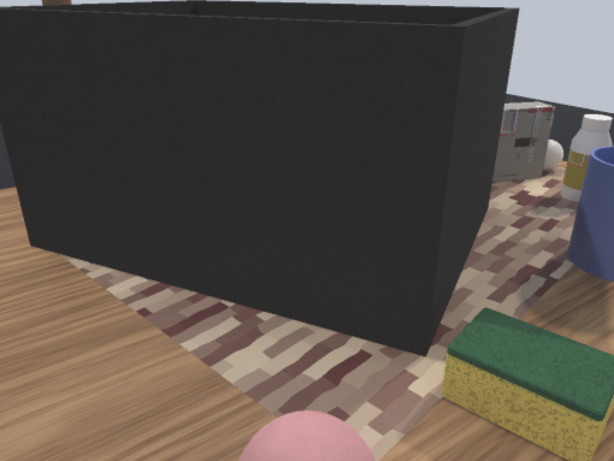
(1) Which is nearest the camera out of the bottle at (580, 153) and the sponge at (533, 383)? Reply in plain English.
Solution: The sponge is closer.
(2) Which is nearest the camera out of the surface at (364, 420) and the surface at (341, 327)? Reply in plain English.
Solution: The surface at (364, 420) is closer.
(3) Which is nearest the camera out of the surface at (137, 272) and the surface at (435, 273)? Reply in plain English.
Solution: The surface at (435, 273) is closer.
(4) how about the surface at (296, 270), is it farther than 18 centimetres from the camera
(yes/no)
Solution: Yes
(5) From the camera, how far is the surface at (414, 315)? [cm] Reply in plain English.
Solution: 36.2 centimetres from the camera.
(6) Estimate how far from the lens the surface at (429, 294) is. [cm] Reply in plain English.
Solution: Approximately 35.0 centimetres.
